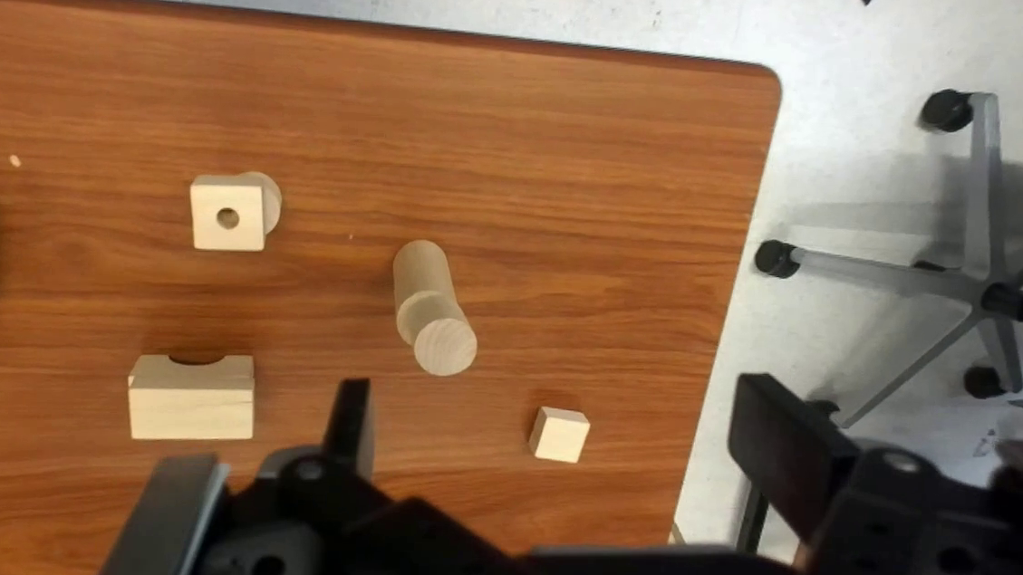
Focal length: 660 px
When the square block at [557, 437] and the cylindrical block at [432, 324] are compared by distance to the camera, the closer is the cylindrical block.
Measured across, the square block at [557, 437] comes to 33 mm.
